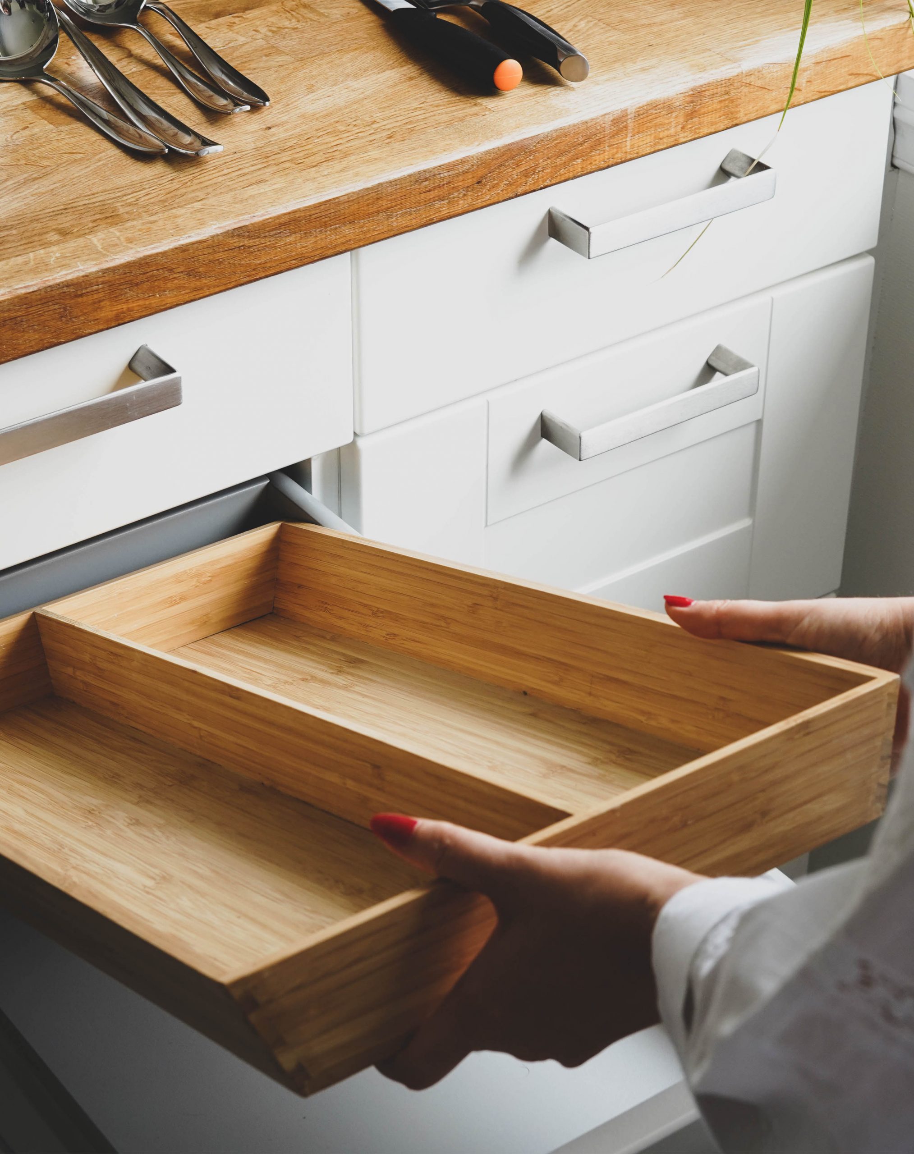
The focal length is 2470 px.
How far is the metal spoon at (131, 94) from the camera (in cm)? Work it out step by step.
Edges: (58, 12), (221, 150)
Physical size across the view ≈ 14.9 cm
Size in pixels = √((221 − 58)² + (150 − 12)²) = 214 px
Distance from the camera = focal length × physical size / size in pixels = 2470 × 14.9 / 214 = 172.0 cm
